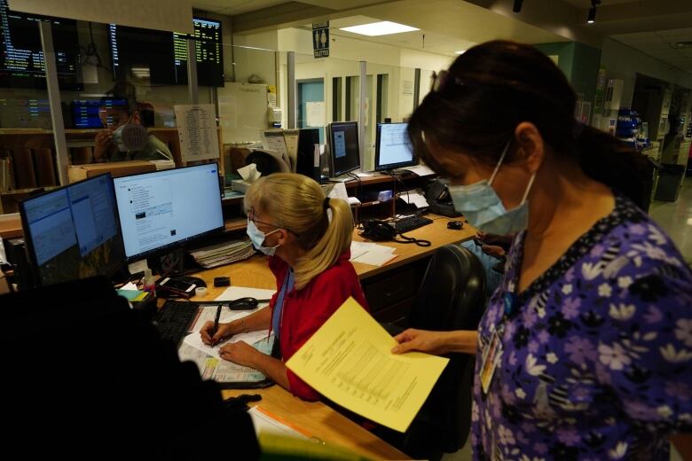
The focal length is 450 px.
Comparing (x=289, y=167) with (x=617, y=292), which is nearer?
(x=617, y=292)

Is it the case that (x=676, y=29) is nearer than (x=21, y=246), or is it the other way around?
(x=21, y=246)

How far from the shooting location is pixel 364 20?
5.91 m

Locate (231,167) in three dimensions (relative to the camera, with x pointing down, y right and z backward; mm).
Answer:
(-737, -1325, -5250)

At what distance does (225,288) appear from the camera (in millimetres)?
2041

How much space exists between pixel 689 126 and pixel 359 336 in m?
16.0

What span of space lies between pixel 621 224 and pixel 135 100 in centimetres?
584

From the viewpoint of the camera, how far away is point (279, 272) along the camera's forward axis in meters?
1.67

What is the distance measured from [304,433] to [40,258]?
86 centimetres

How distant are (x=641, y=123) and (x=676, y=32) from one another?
2.67 meters

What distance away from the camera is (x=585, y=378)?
0.70m

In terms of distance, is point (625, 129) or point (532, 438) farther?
point (625, 129)

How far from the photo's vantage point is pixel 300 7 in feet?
16.9

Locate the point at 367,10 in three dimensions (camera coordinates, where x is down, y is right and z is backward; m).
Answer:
(-2.11, 0.21, -4.33)

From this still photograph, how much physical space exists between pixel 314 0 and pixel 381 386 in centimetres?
382

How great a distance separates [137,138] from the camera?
240cm

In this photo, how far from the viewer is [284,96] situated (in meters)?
7.05

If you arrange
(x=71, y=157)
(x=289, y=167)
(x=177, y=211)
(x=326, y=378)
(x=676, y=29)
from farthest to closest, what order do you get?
(x=676, y=29), (x=71, y=157), (x=289, y=167), (x=177, y=211), (x=326, y=378)

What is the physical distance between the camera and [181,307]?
1.80 metres

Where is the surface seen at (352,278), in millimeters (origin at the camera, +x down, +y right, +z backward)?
(158, 22, -1479)

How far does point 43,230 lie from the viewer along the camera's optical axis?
4.16 feet

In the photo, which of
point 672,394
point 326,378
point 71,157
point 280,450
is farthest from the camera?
point 71,157

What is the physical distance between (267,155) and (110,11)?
113cm
